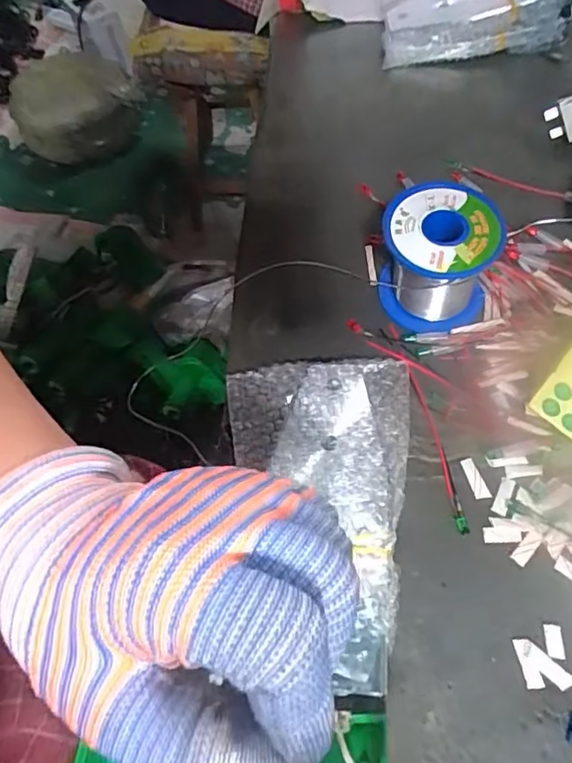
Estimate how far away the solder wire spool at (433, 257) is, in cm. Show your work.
Edge pixels: (441, 180), (441, 332)
Real size ≈ 8.9 cm
Apparent size = 332 - 180 = 152 px
Focal length ≈ 530 px
Distance = focal length × real size / apparent size = 530 × 8.9 / 152 = 31.0 cm
